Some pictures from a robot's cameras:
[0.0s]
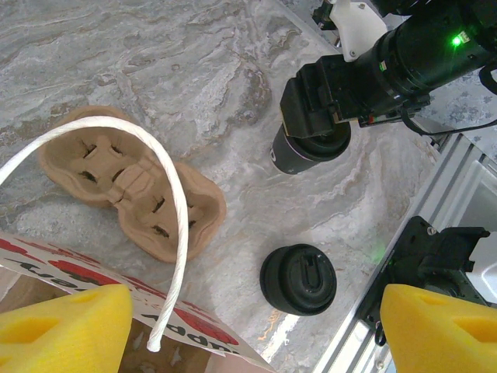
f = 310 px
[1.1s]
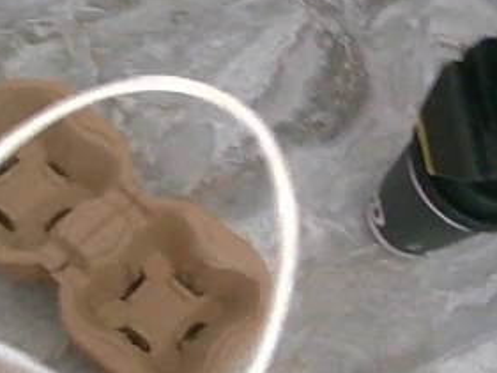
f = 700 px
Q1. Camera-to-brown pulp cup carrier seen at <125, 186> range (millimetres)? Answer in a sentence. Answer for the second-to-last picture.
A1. The brown pulp cup carrier seen at <125, 186> is at a depth of 339 mm.

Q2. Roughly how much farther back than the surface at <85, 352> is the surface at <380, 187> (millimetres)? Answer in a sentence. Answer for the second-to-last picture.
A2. Relative to the surface at <85, 352>, the surface at <380, 187> is further back by 438 mm.

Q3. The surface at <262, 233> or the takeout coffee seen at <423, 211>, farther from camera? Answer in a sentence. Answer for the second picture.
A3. Between the surface at <262, 233> and the takeout coffee seen at <423, 211>, the greater distance from the camera belongs to the surface at <262, 233>.

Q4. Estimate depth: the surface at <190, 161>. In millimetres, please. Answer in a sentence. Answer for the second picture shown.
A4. The estimated depth of the surface at <190, 161> from the camera is 506 mm.

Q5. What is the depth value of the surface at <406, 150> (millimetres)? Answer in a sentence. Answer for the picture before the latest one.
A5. From where the picture was taken, the surface at <406, 150> is about 544 mm away.

